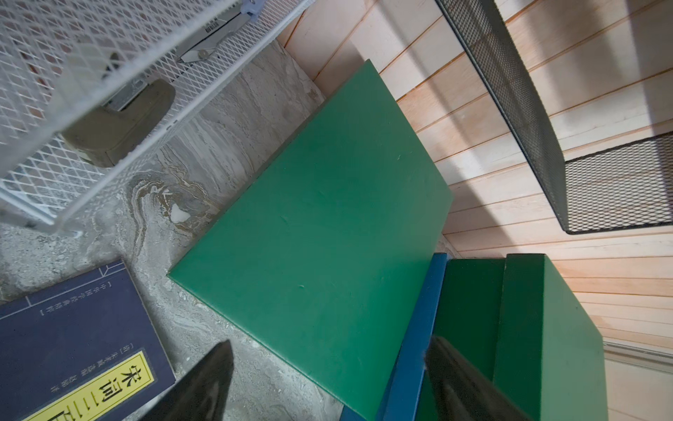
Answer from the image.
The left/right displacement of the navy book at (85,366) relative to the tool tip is 222 mm left.
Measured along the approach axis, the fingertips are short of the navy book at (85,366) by 70 mm.
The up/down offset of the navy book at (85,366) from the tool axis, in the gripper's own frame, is 122 mm down.
